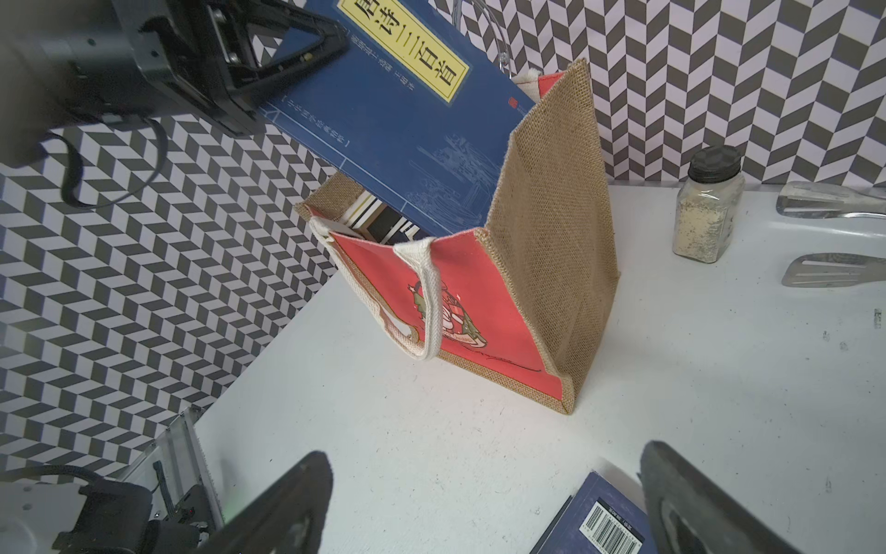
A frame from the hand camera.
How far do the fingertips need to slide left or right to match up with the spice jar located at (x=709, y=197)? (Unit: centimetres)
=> Right by 25 centimetres.
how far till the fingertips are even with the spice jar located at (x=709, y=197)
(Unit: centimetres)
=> 26 centimetres.
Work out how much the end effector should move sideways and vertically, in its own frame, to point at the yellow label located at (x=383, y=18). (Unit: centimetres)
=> Left by 6 centimetres, up by 15 centimetres.
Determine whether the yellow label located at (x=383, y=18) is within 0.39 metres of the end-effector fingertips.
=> Yes.
